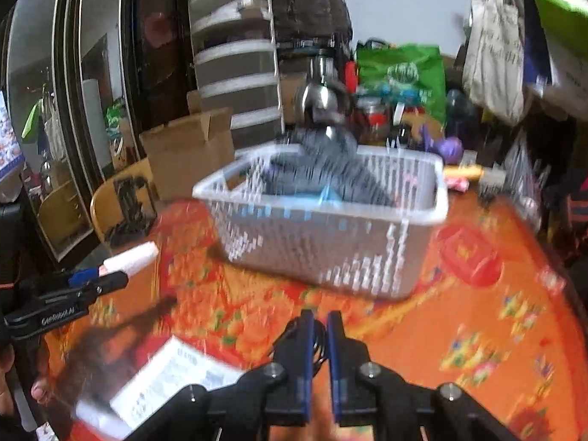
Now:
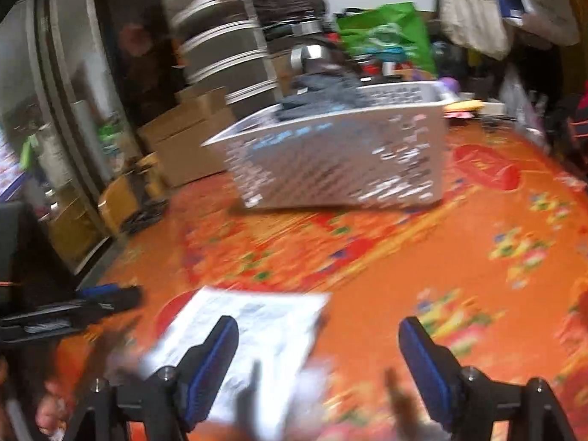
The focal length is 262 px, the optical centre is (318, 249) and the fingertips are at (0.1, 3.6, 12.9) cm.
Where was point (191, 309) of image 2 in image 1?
[161, 358]
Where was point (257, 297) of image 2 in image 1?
[220, 365]
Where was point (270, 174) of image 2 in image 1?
[251, 239]
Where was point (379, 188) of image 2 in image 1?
[353, 275]
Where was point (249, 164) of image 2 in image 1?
[232, 224]
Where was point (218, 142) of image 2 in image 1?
[203, 198]
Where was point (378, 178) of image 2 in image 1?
[353, 267]
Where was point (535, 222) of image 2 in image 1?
[498, 329]
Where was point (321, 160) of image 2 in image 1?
[301, 241]
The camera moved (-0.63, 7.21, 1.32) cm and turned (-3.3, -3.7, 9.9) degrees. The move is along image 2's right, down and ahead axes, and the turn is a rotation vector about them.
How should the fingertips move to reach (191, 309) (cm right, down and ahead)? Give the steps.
Same point in image 1: (161, 358)
Lens distortion: too large to triangulate
Depth by eye: about 23.9 cm
Right of the camera: about -12.9 cm
Down from the camera: about 6.1 cm
Offset = (right, down, depth) - fingertips = (-12.9, 6.1, 23.9) - (0.1, 3.6, 12.9) = (-13.0, 2.5, 11.0) cm
Between the fingers? no
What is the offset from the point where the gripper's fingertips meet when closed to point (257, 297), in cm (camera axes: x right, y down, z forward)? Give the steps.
Same point in image 1: (220, 365)
Lens distortion: too large to triangulate
Depth by eye: about 22.1 cm
Right of the camera: about -5.3 cm
Down from the camera: about 4.1 cm
Offset = (right, down, depth) - fingertips = (-5.3, 4.1, 22.1) - (0.1, 3.6, 12.9) = (-5.4, 0.5, 9.2) cm
Between the fingers? no
